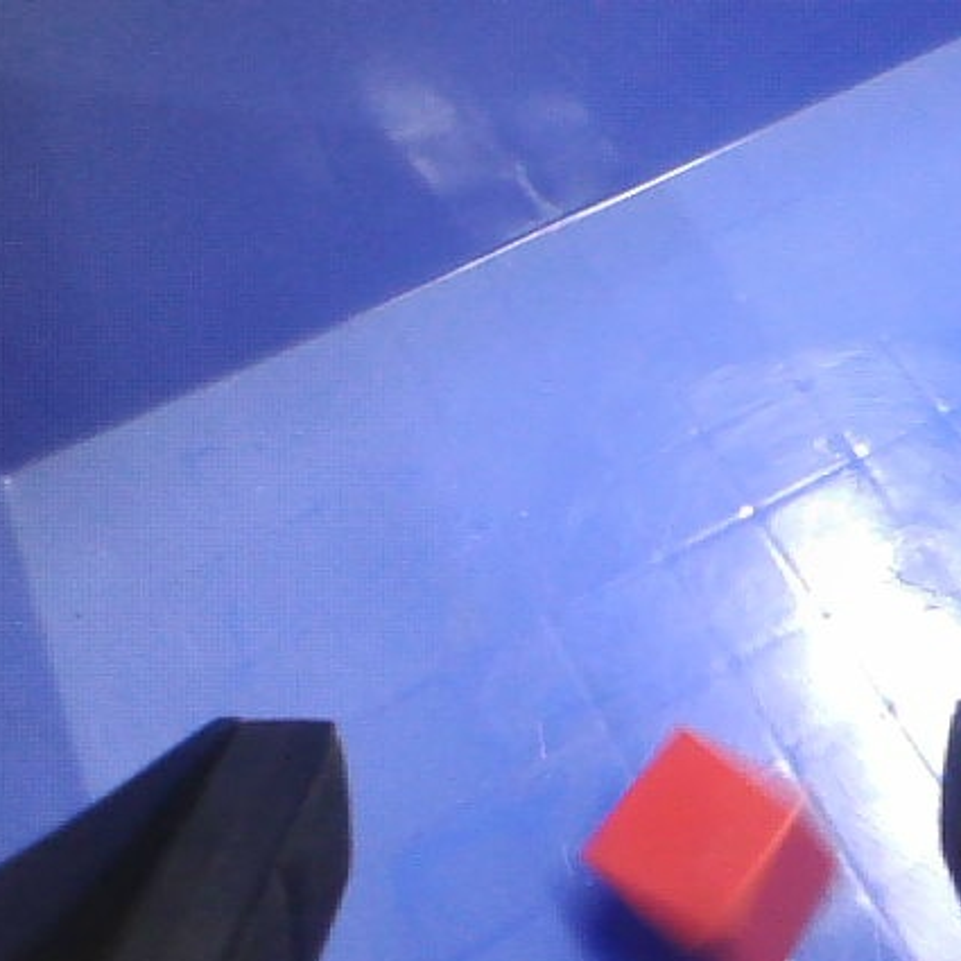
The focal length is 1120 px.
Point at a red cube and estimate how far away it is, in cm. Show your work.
Pixel: (711, 849)
Edges: (665, 934), (773, 781)
Size in pixels = sqrt((773 - 665)^2 + (934 - 781)^2) = 187 px
Real size: about 3.6 cm
Distance from the camera = focal length * real size / size in pixels = 1120 * 3.6 / 187 = 21.6 cm
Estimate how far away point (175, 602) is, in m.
0.308
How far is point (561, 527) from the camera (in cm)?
31.0
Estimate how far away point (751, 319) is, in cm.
33.7
